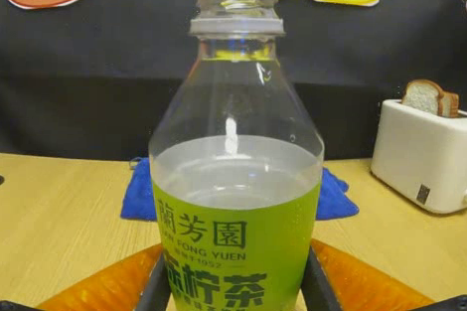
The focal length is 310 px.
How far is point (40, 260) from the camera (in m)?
0.262
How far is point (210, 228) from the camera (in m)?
0.082
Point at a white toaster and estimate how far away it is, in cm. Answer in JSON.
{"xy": [433, 151], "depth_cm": 38.2}
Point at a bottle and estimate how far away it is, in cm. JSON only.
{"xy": [234, 143], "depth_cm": 8.6}
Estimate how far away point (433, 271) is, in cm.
26.0
